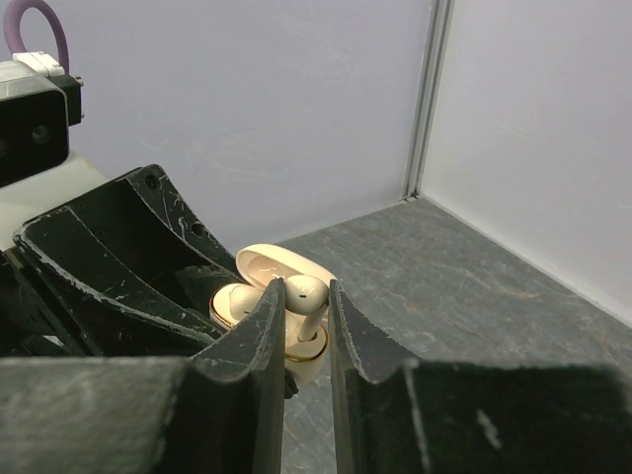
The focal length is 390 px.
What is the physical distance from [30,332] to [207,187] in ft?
1.621

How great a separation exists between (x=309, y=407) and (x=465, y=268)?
15.20 inches

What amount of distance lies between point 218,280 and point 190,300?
0.032 meters

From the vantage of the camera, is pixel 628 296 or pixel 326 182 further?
pixel 326 182

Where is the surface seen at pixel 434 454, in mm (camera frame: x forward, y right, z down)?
(29, 9, 17)

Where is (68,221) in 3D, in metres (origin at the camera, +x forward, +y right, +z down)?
(0.156, -0.100, -0.007)

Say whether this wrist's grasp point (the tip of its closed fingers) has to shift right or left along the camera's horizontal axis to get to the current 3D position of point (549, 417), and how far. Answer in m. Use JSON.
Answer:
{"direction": "right", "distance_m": 0.021}

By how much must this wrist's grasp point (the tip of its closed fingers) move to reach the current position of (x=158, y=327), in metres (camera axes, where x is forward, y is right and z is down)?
(0.006, -0.061, 0.015)

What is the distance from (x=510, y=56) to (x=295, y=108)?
0.383 m

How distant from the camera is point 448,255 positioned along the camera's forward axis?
2.364ft

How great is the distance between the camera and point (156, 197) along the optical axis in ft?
0.611

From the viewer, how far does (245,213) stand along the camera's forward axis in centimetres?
76.8

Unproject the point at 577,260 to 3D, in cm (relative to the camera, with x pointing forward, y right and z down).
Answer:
(65.6, 45.2, 3.9)

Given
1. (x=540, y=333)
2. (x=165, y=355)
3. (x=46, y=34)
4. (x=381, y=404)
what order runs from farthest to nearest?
(x=540, y=333), (x=46, y=34), (x=165, y=355), (x=381, y=404)

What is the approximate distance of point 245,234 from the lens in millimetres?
793

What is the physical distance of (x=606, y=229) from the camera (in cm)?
60.2

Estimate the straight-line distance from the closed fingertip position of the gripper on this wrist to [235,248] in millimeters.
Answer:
662

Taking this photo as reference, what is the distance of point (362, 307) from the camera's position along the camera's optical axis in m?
0.610

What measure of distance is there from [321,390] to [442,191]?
575mm

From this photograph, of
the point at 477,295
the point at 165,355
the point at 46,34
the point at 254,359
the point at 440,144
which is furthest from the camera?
the point at 440,144

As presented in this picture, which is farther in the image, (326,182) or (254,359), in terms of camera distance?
(326,182)

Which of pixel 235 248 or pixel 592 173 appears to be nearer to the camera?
pixel 592 173

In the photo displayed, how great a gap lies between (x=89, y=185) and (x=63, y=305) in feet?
0.200

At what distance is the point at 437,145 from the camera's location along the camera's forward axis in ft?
2.820

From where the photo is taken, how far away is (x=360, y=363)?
74 millimetres

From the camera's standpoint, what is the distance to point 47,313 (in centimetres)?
16.8

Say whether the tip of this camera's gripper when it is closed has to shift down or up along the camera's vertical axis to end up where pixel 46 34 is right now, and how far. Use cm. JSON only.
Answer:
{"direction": "up", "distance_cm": 27.2}
